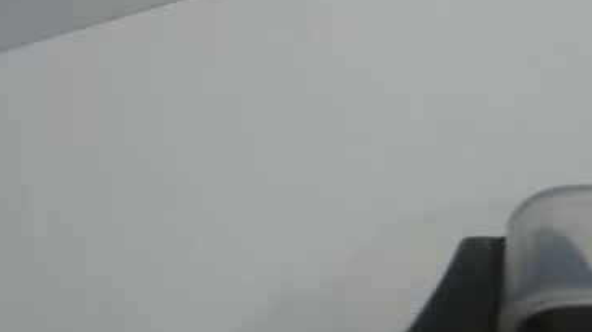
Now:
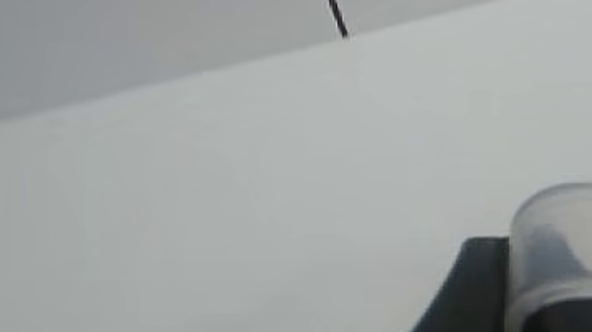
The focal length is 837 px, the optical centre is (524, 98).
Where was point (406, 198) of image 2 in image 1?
[356, 165]
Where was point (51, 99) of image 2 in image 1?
out of view
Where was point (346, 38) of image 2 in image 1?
out of view
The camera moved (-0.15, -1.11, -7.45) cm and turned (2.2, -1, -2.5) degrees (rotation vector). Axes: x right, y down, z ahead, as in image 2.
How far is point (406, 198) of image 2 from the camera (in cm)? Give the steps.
Same point in image 1: (356, 165)
Lens distortion: small
Without the rotation = (356, 165) rotated by (-2.2, 1, 2.5) degrees = (367, 190)
Shift in x = 367 - 406 = -39 px
Pixels from centre = 367 - 524 = -157 px
Depth = (focal length · move right - pixels from centre · move ahead) / shift = (837 · (-0.15) - (-157) · (-7.45)) / (-39) = (-125.55 - 1169.65) / (-39) = -1295.2 / (-39) = 33.2 cm
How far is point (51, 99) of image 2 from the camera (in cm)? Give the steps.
Same point in image 1: out of view, so can't triangulate
Depth by eye ≈ 41.2 cm
